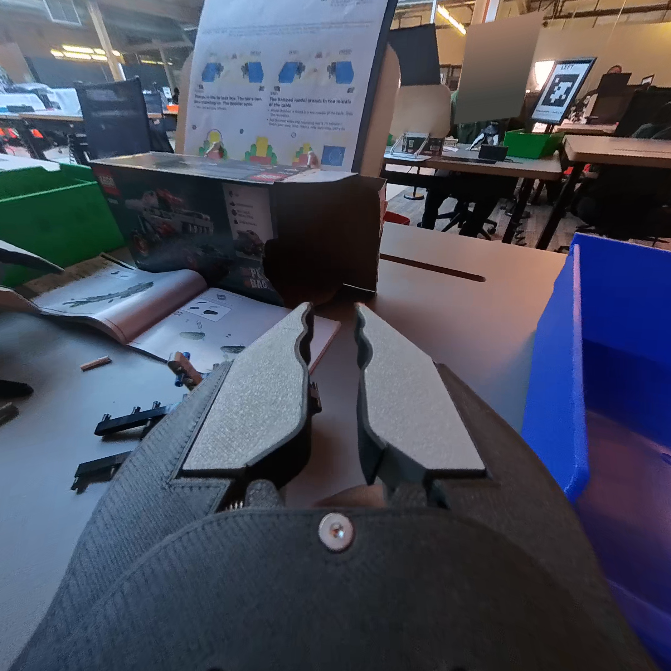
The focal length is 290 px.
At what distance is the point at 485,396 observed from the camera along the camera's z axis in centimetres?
25.8

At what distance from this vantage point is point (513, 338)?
12.59 inches

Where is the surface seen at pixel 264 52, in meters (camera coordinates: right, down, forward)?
(-0.098, -0.388, 0.392)

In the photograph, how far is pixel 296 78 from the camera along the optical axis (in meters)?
0.38

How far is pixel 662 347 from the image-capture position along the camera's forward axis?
0.929 feet

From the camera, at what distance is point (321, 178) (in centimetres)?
27.2

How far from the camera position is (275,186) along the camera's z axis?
0.27m

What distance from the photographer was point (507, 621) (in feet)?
0.13

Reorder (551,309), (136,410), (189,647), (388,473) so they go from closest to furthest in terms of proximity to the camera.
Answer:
(189,647), (388,473), (136,410), (551,309)

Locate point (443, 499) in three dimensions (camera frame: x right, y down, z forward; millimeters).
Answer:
(22, 34, 60)

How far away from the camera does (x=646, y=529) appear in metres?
0.18

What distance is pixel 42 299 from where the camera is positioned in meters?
0.36

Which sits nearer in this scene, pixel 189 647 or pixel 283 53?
pixel 189 647

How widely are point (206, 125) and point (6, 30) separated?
7430 millimetres

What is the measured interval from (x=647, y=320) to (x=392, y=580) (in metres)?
0.38

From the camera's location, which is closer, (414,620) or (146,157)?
(414,620)

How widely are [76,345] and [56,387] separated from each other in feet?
0.20

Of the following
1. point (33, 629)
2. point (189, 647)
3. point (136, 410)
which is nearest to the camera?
point (189, 647)

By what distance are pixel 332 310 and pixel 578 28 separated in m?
7.14

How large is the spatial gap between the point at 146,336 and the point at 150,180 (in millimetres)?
176

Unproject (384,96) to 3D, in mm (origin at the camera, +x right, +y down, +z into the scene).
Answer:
(60, -293, 351)

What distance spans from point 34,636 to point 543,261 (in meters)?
0.60

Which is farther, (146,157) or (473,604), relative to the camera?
(146,157)
